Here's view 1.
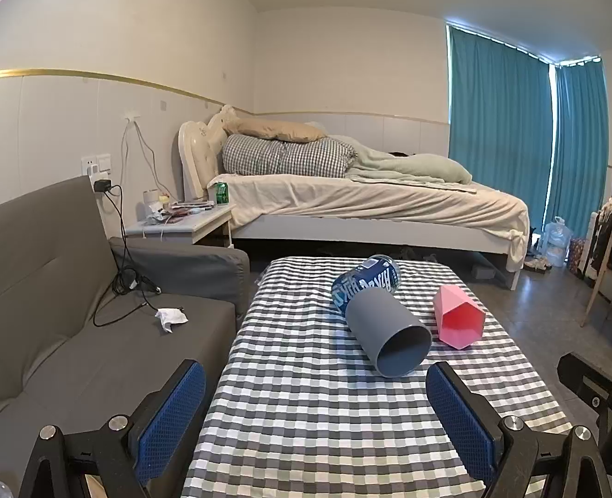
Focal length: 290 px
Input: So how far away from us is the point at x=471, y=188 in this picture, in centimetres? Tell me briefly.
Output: It's roughly 159.8cm from the lens.
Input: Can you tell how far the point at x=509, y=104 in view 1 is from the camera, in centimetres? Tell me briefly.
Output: 246.0cm.
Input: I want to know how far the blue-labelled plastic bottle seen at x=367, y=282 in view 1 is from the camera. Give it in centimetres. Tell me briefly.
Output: It's 38.0cm away.
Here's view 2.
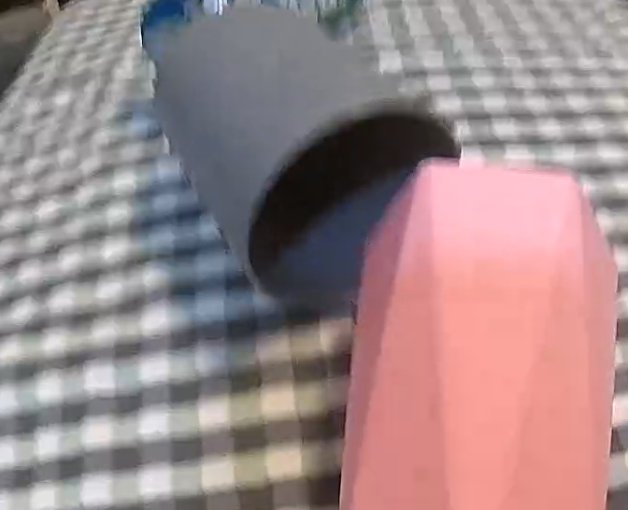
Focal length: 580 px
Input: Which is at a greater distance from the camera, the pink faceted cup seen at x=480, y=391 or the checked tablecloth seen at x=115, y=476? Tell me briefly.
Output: The checked tablecloth.
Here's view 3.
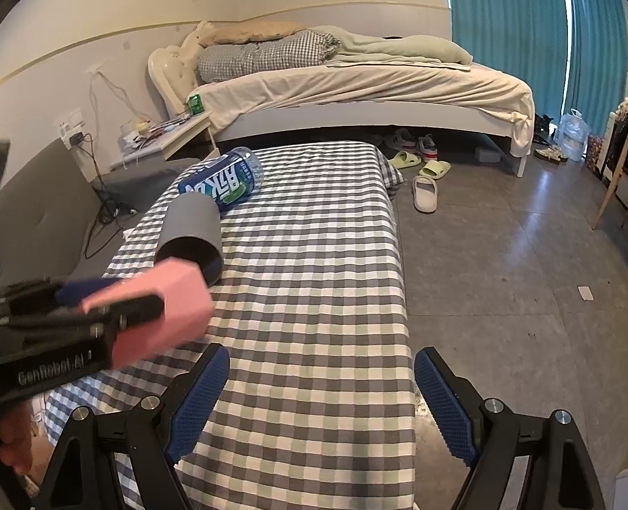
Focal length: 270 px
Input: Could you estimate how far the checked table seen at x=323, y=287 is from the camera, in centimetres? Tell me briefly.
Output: That's 24.5cm.
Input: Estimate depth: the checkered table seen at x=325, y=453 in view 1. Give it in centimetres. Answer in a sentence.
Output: The camera is 19.4cm from the checkered table seen at x=325, y=453 in view 1.
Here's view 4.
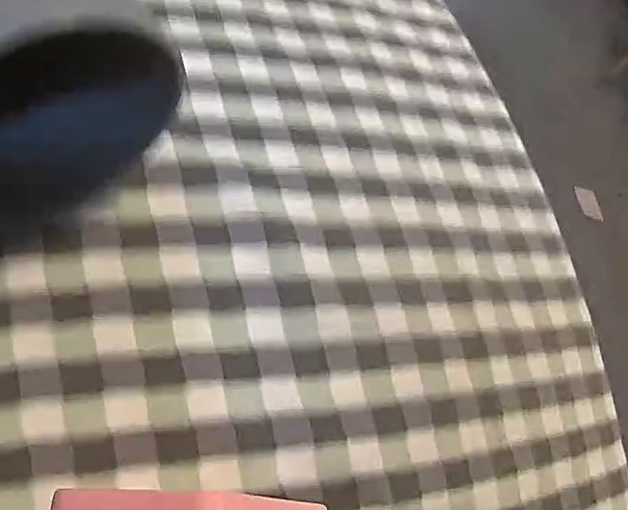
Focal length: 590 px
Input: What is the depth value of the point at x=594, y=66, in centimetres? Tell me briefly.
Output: Close to 159.7cm.
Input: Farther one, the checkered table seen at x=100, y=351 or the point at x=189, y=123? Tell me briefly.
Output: That's the point at x=189, y=123.
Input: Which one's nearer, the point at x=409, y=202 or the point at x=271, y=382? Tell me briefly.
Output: The point at x=271, y=382 is nearer the lens.
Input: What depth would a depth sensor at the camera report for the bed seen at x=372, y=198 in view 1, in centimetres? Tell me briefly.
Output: About 152.2cm from the camera.
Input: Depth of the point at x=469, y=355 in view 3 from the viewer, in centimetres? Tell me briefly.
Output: 64.4cm from the camera.
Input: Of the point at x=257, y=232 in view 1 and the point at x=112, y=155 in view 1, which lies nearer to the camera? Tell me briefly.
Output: It's the point at x=112, y=155 in view 1.
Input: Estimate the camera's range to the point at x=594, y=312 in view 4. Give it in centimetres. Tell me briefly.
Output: Looks like 106.5cm.
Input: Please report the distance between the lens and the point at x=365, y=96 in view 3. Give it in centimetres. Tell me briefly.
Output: Looks like 120.6cm.
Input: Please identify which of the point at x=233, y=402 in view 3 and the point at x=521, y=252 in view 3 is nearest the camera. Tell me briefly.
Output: That would be the point at x=233, y=402 in view 3.
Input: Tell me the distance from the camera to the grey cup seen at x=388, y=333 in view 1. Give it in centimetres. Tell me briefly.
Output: Estimated at 26.8cm.
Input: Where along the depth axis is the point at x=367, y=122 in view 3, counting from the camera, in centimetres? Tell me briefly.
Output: Roughly 129.1cm.
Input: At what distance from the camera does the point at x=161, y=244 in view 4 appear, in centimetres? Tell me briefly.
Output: Depth: 15.6cm.
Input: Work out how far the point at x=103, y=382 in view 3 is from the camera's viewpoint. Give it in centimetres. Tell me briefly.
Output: About 19.1cm from the camera.
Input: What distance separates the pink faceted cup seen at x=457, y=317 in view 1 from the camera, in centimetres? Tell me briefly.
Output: Roughly 31.9cm from the viewpoint.
